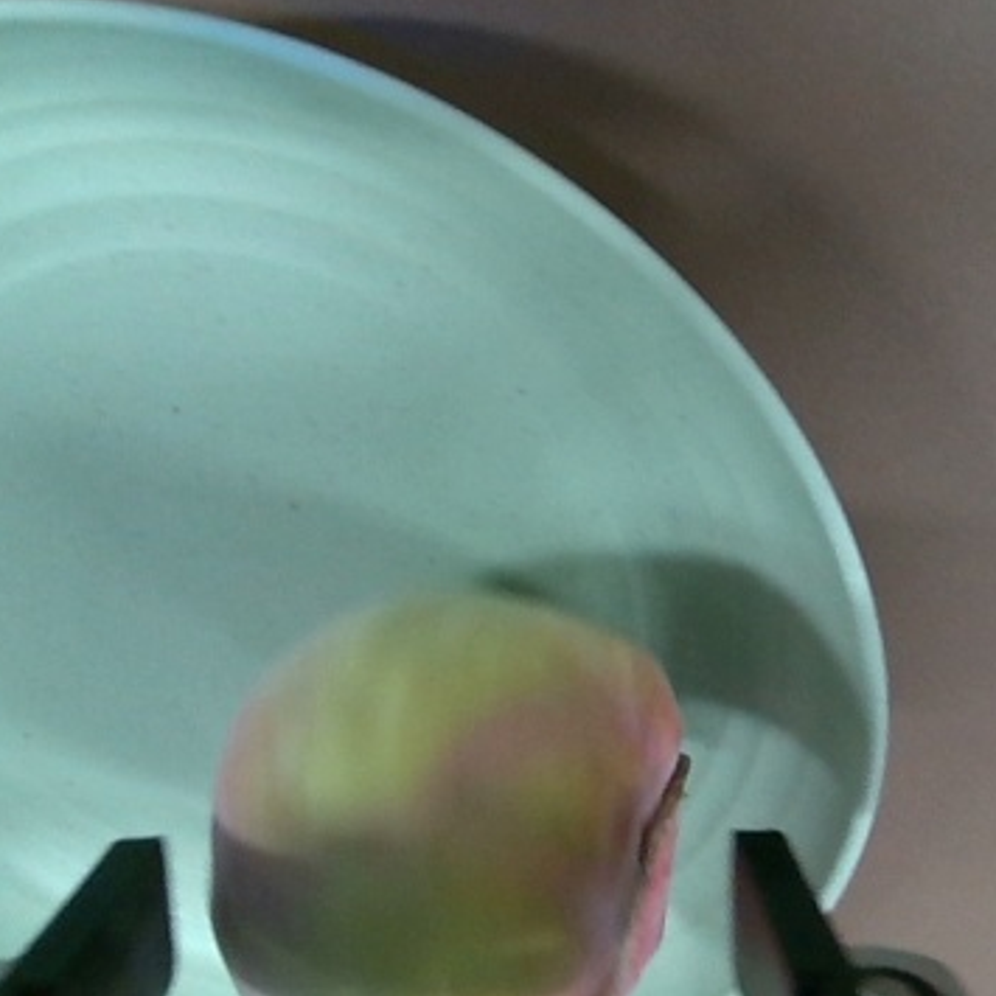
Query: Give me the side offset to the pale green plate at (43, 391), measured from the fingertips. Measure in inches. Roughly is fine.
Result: 3in left
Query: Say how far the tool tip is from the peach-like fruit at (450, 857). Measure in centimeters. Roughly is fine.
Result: 3cm
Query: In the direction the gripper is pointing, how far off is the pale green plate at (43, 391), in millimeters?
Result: 32mm
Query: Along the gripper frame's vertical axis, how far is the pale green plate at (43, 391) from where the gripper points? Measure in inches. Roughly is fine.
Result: 3in up
